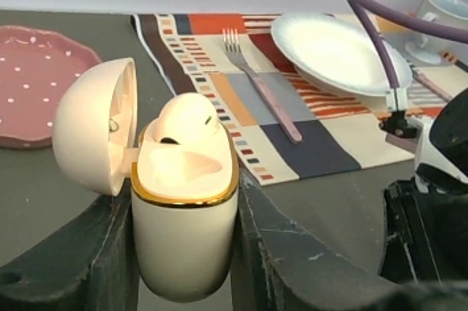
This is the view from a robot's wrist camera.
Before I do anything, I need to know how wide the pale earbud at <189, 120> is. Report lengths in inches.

Approx. 0.6 inches.

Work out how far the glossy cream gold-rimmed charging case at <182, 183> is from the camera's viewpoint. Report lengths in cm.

Approx. 10.7 centimeters.

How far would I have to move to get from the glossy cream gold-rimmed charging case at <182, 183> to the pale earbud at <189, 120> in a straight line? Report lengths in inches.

Approx. 0.9 inches.

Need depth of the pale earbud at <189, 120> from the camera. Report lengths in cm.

Approx. 12.5 centimeters.

